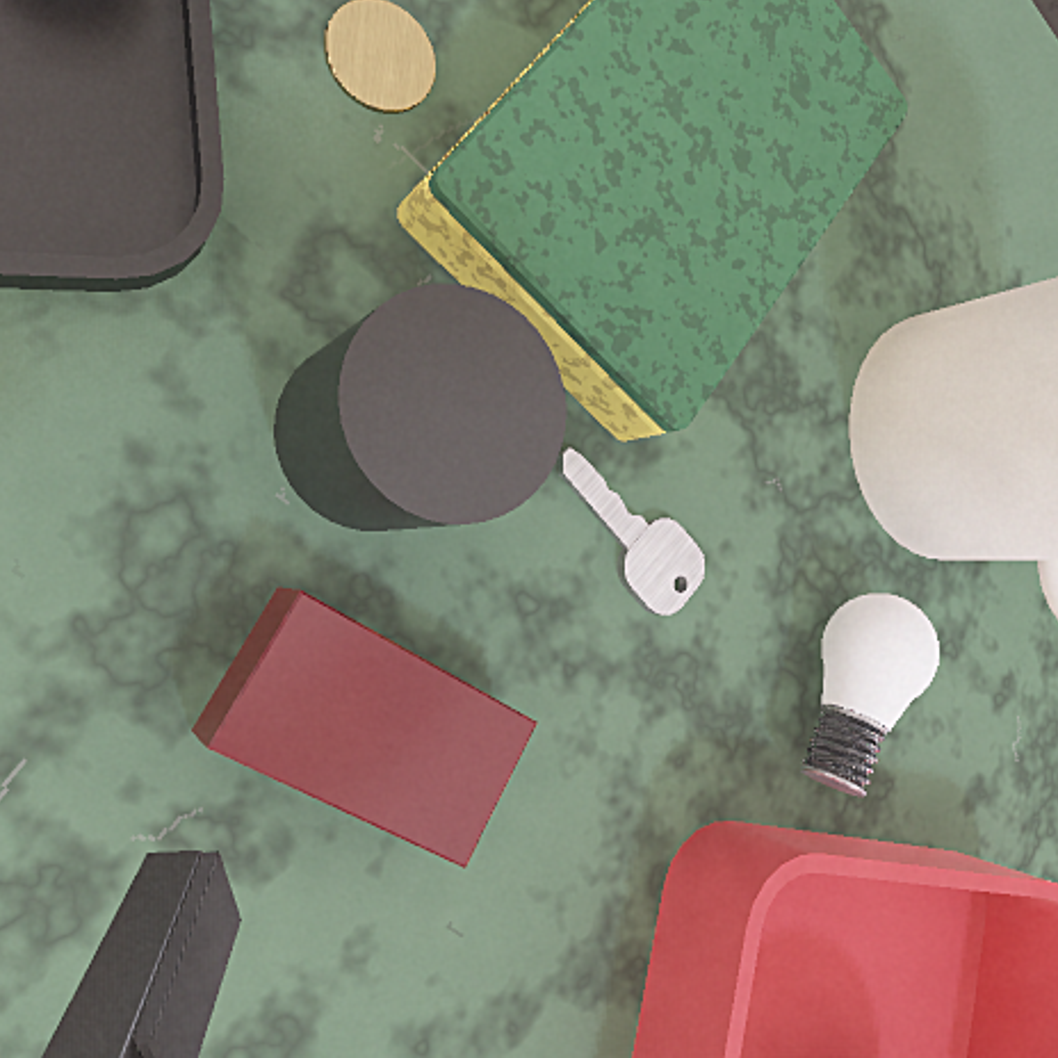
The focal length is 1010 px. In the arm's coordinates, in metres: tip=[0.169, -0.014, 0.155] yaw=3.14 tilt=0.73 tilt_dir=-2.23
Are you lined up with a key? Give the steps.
Key: at (639, 541)
Spot straight below the gripper: (406, 727)
Offset right in the picture ≈ 0.063 m
Offset up in the picture ≈ 0.031 m
Picture right, in the arm's axes = (cos(yaw), sin(yaw)) = (cos(3.14), sin(3.14)) = (-1.000, 0.002)
Picture up, in the arm's axes = (-sin(yaw), cos(yaw)) = (-0.002, -1.000)
Move = offset right × picture right + offset up × picture up = 0.063 × (-1.000, 0.002) + 0.031 × (-0.002, -1.000) = (-0.063, -0.031) m
Target = tip + move = (0.169, -0.014) + (-0.063, -0.031) = (0.106, -0.045) m
Length of the move = √((-0.063)² + (-0.031)²) = 0.070 m
Lined up (within 0.02 m)? 0.070 ≥ 0.02, so no
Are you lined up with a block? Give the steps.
Block: at (365, 726)
Spot straight below the gripper: (406, 727)
Offset right in the picture ≈ -0.007 m
Offset up in the picture ≈ 0.001 m
Picture right, in the arm's axes = (cos(yaw), sin(yaw)) = (cos(3.14), sin(3.14)) = (-1.000, 0.002)
Picture up, in the arm's axes = (-sin(yaw), cos(yaw)) = (-0.002, -1.000)
Move = offset right × picture right + offset up × picture up = -0.007 × (-1.000, 0.002) + 0.001 × (-0.002, -1.000) = (0.007, -0.001) m
Target = tip + move = (0.169, -0.014) + (0.007, -0.001) = (0.176, -0.015) m
Length of the move = √(0.007² + (-0.001)²) = 0.007 m
Lined up (within 0.02 m)? 0.007 < 0.02, so yes
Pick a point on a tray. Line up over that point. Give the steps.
Tray: at (39, 126)
Spot straight below the gripper: (406, 727)
Offset right in the picture ≈ -0.055 m
Offset up in the picture ≈ 0.109 m
Picture right, in the arm's axes = (cos(yaw), sin(yaw)) = (cos(3.14), sin(3.14)) = (-1.000, 0.002)
Picture up, in the arm's axes = (-sin(yaw), cos(yaw)) = (-0.002, -1.000)
Move = offset right × picture right + offset up × picture up = -0.055 × (-1.000, 0.002) + 0.109 × (-0.002, -1.000) = (0.055, -0.109) m
Target = tip + move = (0.169, -0.014) + (0.055, -0.109) = (0.224, -0.123) m
Length of the move = √(0.055² + (-0.109)²) = 0.122 m
Lined up to begin with (within 0.02 m)? 0.122 ≥ 0.02, so no
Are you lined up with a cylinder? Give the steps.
Cylinder: at (422, 413)
Spot straight below the gripper: (406, 727)
Offset right in the picture ≈ -0.004 m
Offset up in the picture ≈ 0.054 m
Picture right, in the arm's axes = (cos(yaw), sin(yaw)) = (cos(3.14), sin(3.14)) = (-1.000, 0.002)
Picture up, in the arm's axes = (-sin(yaw), cos(yaw)) = (-0.002, -1.000)
Move = offset right × picture right + offset up × picture up = -0.004 × (-1.000, 0.002) + 0.054 × (-0.002, -1.000) = (0.004, -0.054) m
Target = tip + move = (0.169, -0.014) + (0.004, -0.054) = (0.173, -0.068) m
Length of the move = √(0.004² + (-0.054)²) = 0.054 m
Lined up (within 0.02 m)? 0.054 ≥ 0.02, so no
